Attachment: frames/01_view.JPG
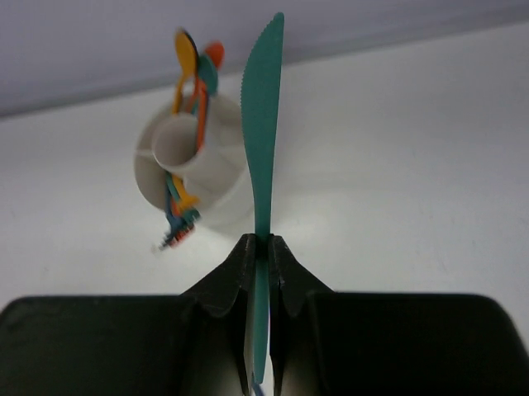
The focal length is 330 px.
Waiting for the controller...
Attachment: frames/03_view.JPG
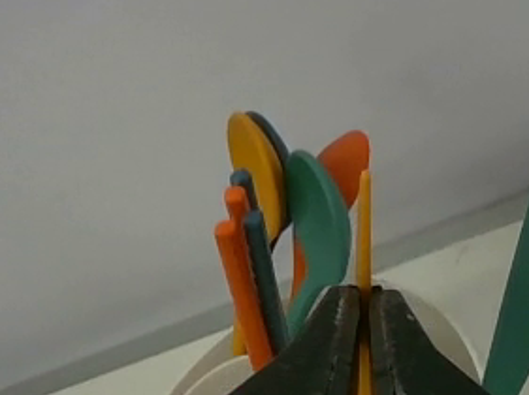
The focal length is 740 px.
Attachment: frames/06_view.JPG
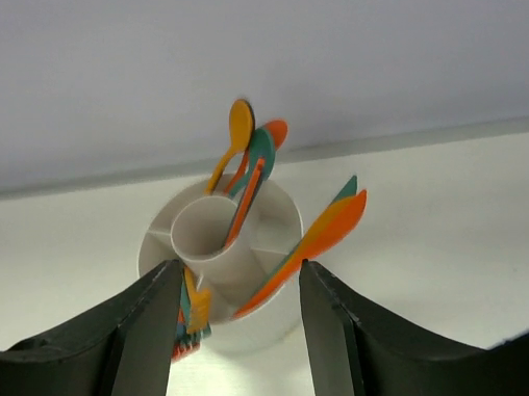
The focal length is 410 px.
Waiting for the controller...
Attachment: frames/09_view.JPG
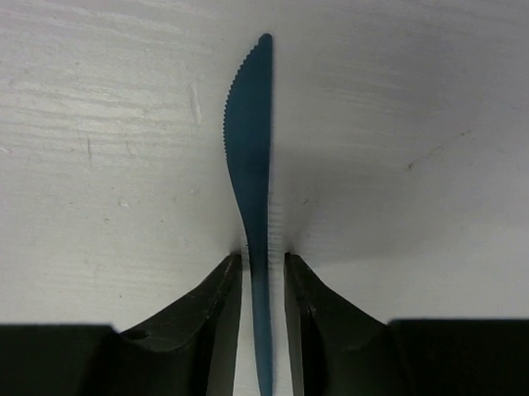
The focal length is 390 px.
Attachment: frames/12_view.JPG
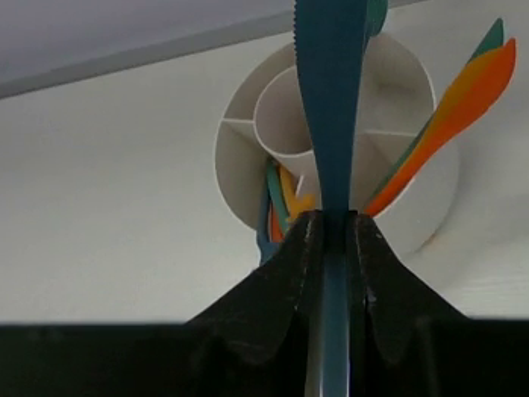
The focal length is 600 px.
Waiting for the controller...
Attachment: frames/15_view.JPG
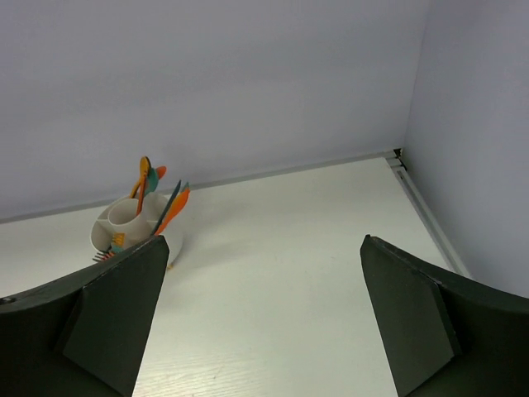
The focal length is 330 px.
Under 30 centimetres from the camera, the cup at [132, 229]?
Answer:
No
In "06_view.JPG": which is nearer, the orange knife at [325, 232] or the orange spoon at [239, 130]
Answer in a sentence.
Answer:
The orange knife is the nearer one.
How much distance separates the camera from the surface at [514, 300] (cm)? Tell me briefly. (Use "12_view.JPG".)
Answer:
Approximately 36.0 centimetres.
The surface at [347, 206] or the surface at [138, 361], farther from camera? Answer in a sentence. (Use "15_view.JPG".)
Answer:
The surface at [347, 206] is further away.
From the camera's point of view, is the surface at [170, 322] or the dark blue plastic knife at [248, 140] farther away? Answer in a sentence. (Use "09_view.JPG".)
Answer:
The dark blue plastic knife at [248, 140] is deeper.
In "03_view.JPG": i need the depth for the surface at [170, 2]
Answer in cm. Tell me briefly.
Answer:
34.6 centimetres.
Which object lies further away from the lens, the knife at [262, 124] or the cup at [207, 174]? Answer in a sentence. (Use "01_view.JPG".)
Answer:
The cup, it's more distant.
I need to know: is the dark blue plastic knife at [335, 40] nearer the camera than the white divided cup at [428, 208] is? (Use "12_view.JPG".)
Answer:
Yes
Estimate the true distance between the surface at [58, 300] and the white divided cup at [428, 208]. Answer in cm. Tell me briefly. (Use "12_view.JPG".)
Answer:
About 34.5 centimetres, straight-line.
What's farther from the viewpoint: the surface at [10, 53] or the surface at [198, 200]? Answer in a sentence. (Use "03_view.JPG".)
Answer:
The farther one is the surface at [198, 200].
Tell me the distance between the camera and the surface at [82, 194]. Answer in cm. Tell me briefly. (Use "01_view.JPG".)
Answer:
Looks like 54.4 centimetres.
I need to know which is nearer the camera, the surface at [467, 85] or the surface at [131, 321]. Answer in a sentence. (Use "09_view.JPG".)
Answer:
The closer one is the surface at [467, 85].
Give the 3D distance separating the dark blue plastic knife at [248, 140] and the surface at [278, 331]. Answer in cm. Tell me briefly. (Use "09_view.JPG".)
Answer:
About 9.7 centimetres.
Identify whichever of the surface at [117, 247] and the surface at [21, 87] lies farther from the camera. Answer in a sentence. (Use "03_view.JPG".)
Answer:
The more distant is the surface at [117, 247].
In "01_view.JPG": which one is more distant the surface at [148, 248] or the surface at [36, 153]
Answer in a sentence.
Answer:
The surface at [36, 153] is further away.
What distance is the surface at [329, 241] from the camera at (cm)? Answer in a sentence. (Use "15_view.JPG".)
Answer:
It's about 59.2 centimetres away.
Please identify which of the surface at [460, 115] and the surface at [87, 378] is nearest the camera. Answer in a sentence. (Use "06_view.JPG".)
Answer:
The surface at [87, 378] is closer to the camera.
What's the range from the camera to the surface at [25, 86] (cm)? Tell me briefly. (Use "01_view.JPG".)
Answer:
Depth: 54.4 centimetres.
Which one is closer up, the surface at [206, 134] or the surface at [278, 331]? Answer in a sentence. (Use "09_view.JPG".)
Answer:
The surface at [206, 134] is closer to the camera.
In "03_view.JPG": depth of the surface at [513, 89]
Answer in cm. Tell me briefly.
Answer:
Maybe 35.1 centimetres.
